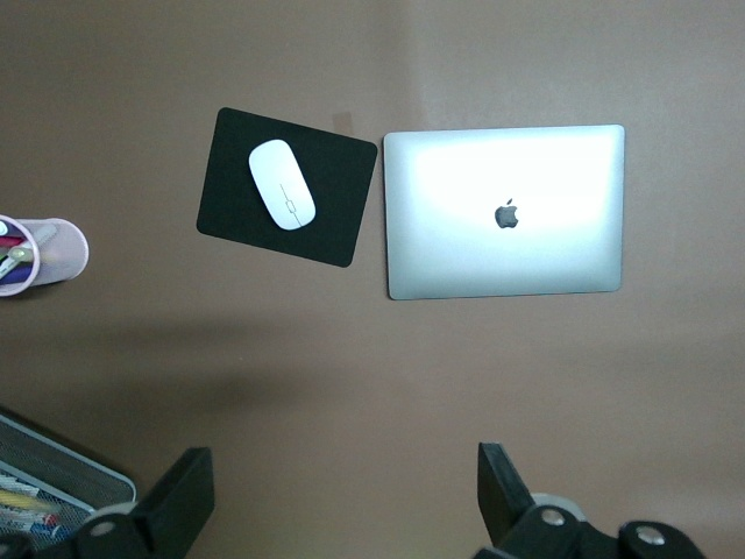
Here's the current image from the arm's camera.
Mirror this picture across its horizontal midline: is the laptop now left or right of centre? right
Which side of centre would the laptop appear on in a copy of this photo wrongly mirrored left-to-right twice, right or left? right
